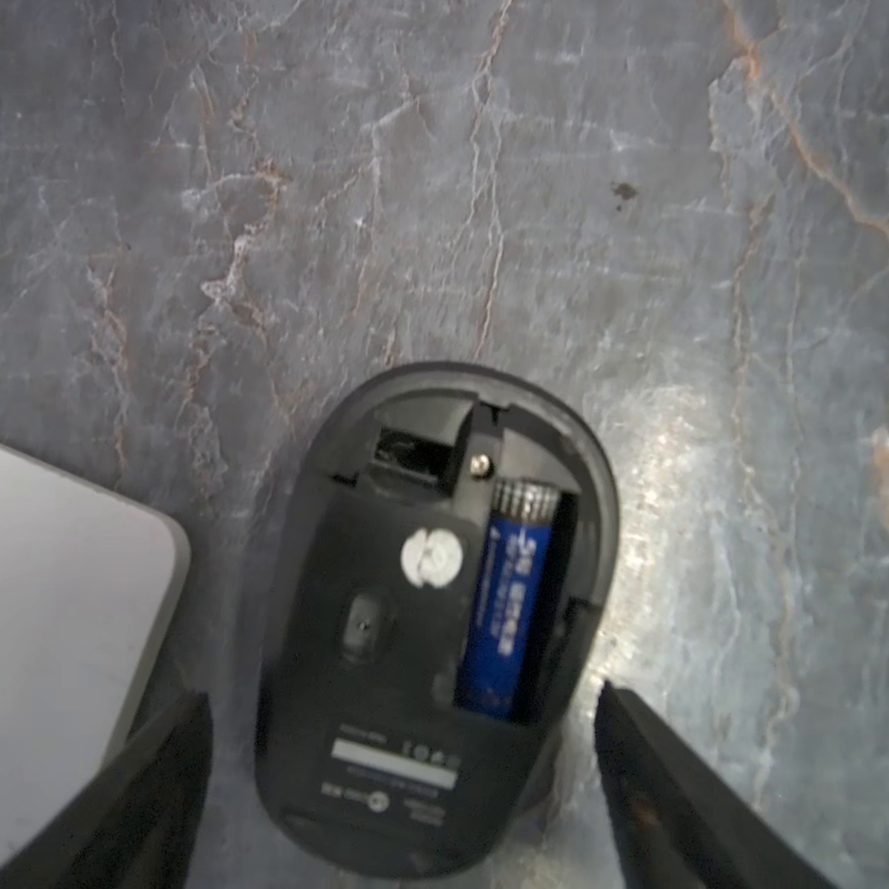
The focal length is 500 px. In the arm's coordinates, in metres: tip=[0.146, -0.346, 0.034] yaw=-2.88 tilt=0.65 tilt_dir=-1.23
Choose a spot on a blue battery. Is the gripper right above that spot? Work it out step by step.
Blue battery: pixel (522, 501)
Going straight down, the gripper lands at: (393, 720)
Offset right in the image ~ 0.025 m
Offset up in the image ~ 0.039 m
Image right, in the arm's axes = (cos(yaw), sin(yaw)) = (cos(-2.88), sin(-2.88)) = (-0.966, -0.259)
Image up, in the arm's axes = (-sin(yaw), cos(yaw)) = (0.259, -0.966)
Move = offset right * image right + offset up * image up = 0.025 * (-0.966, -0.259) + 0.039 * (0.259, -0.966) = (-0.014, -0.044) m
New position = tip + move = (0.146, -0.346) + (-0.014, -0.044) = (0.132, -0.390) m
Distance to move = sqrt((-0.014)**2 + (-0.044)**2) = 0.046 m
Lined up (within 0.02 m)? 0.046 >= 0.02, so no
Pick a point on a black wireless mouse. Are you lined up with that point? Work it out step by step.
Black wireless mouse: pixel (443, 572)
Going straight down, the gripper lands at: (393, 720)
Offset right in the image ~ 0.010 m
Offset up in the image ~ 0.026 m
Image right, in the arm's axes = (cos(yaw), sin(yaw)) = (cos(-2.88), sin(-2.88)) = (-0.966, -0.259)
Image up, in the arm's axes = (-sin(yaw), cos(yaw)) = (0.259, -0.966)
Move = offset right * image right + offset up * image up = 0.010 * (-0.966, -0.259) + 0.026 * (0.259, -0.966) = (-0.003, -0.028) m
New position = tip + move = (0.146, -0.346) + (-0.003, -0.028) = (0.143, -0.374) m
Distance to move = sqrt((-0.003)**2 + (-0.028)**2) = 0.028 m
Lined up (within 0.02 m)? 0.028 >= 0.02, so no
